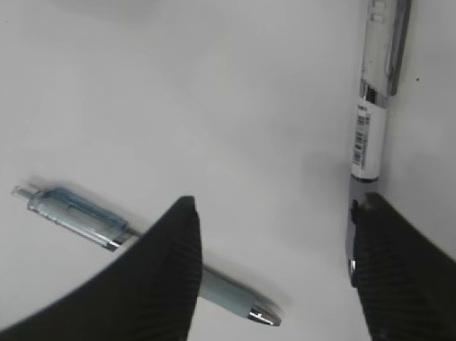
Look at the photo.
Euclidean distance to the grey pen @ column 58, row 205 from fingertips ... 6 in
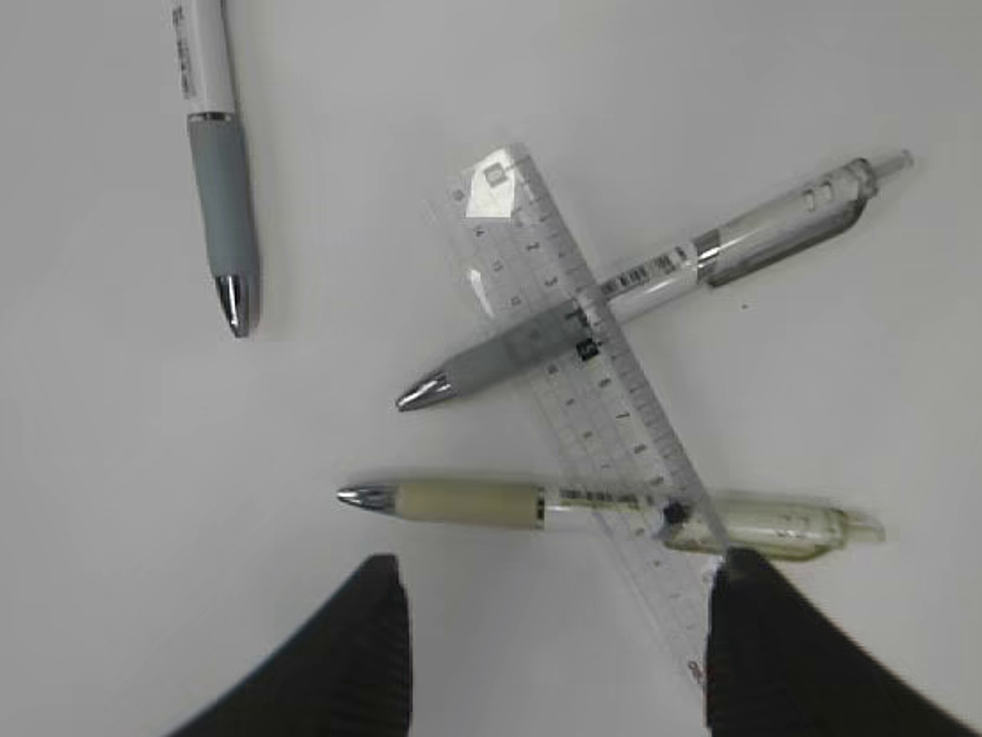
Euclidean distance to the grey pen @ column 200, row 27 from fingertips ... 7 in
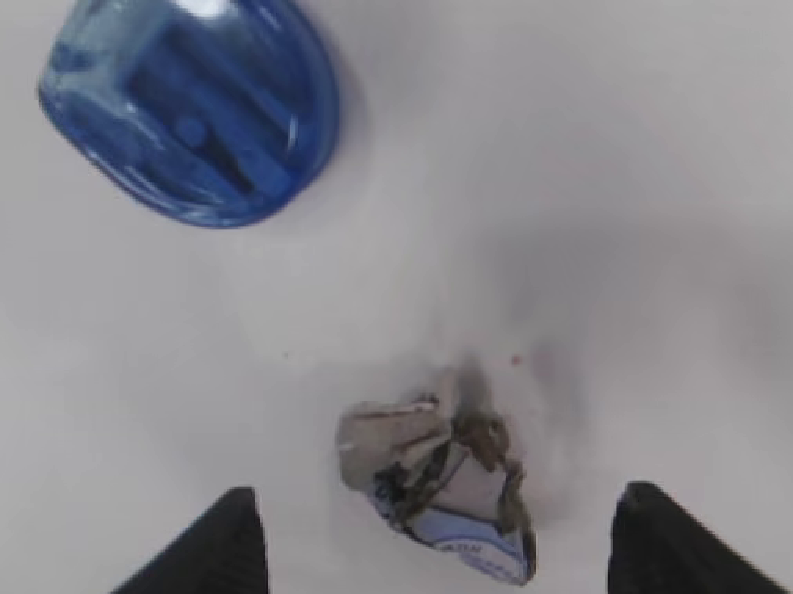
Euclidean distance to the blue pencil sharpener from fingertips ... 3 in
